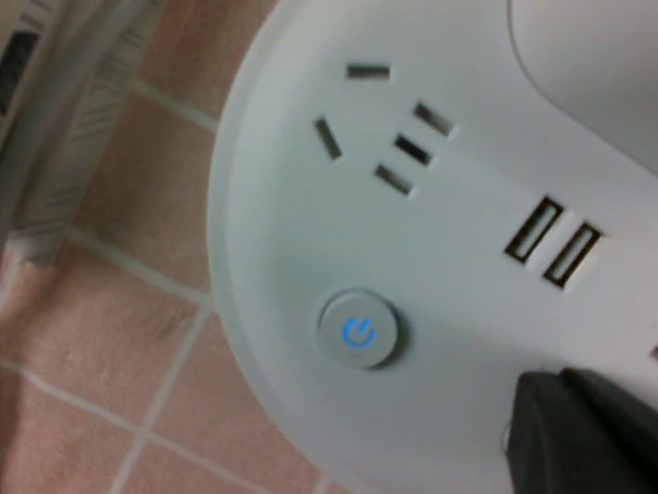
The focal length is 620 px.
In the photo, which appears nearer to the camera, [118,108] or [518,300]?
[518,300]

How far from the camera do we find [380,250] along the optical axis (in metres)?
0.119

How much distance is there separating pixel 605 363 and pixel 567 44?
0.208ft

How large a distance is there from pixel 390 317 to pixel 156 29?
0.085m

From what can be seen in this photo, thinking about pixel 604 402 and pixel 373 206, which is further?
pixel 373 206

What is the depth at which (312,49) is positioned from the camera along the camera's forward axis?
4.49 inches

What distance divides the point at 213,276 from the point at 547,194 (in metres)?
0.066

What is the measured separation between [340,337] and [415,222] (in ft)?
0.087

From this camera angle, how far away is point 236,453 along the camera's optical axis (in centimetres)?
16.3

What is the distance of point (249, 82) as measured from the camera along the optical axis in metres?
0.118

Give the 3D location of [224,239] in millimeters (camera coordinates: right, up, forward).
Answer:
(-21, 1, 123)

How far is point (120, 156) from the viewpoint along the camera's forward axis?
0.150 meters

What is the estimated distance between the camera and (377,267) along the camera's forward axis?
0.120 metres

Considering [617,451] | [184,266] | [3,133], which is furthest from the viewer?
[184,266]

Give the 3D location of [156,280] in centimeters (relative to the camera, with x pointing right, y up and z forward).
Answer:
(-4.3, -0.8, 15.5)

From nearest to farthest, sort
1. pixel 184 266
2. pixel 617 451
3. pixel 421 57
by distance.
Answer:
pixel 617 451 < pixel 421 57 < pixel 184 266

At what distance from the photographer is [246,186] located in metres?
0.120

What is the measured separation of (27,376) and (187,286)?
0.050 metres

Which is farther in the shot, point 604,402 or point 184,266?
point 184,266

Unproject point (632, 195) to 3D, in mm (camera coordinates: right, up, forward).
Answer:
(55, 9, 114)

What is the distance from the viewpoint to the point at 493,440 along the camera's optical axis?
0.410ft

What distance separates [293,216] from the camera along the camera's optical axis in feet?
0.392

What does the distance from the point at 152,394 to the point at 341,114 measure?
0.091 m
